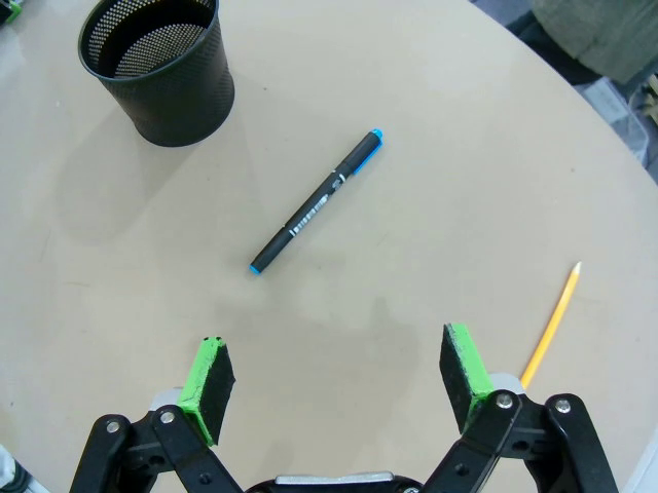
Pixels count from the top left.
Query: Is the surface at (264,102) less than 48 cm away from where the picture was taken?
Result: yes
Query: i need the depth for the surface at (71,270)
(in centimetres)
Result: 22.4 cm
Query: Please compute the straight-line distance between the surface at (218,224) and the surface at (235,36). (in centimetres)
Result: 15.5 cm
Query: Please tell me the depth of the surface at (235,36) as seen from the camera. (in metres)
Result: 0.257 m
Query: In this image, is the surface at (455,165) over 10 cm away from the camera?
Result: yes
